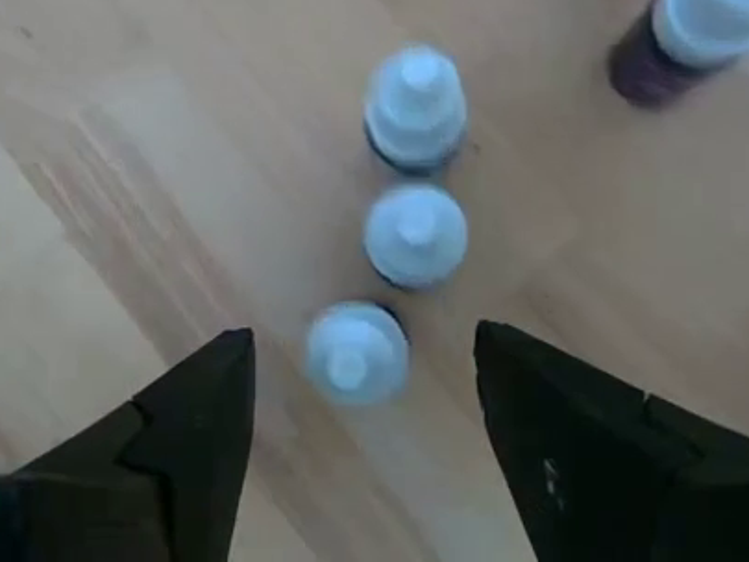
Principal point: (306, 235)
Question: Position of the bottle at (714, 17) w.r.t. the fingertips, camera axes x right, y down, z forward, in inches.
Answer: (2.2, -2.1, -0.6)

